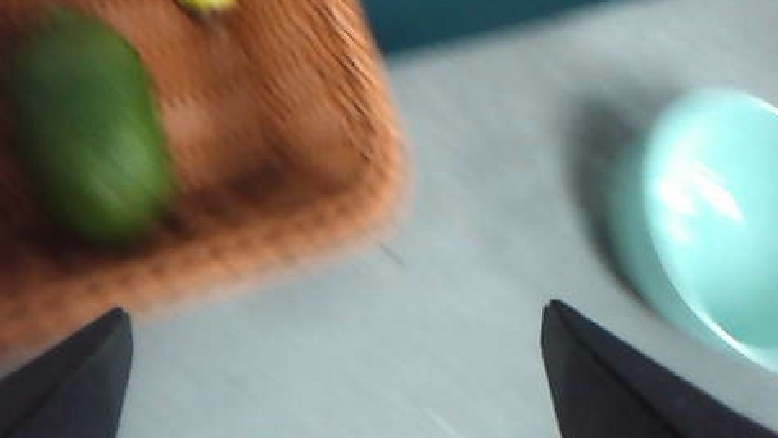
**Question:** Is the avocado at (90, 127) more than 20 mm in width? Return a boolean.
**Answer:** True

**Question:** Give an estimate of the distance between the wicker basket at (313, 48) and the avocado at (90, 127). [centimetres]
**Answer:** 9.6 cm.

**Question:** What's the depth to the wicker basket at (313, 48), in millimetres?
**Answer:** 305 mm.

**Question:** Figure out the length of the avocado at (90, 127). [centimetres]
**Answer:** 8.9 cm.

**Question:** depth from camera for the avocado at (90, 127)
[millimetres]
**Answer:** 253 mm.

